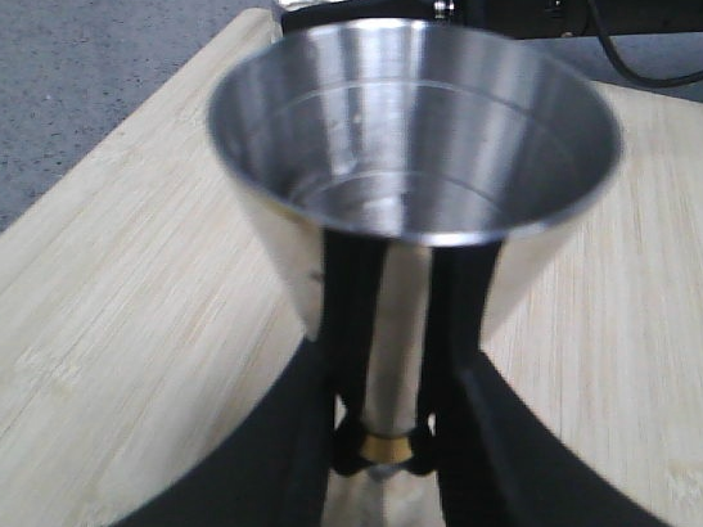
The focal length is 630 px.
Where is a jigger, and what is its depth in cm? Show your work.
Pixel: (414, 163)
Opposite edges: (391, 19), (391, 472)
Apparent size = 472 - 19 = 453 px
Actual size ≈ 7.4 cm
Depth = focal length × actual size / apparent size = 630 × 7.4 / 453 = 10.3 cm
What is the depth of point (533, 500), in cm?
6.8
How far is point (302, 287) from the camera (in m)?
0.071
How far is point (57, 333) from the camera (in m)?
0.187
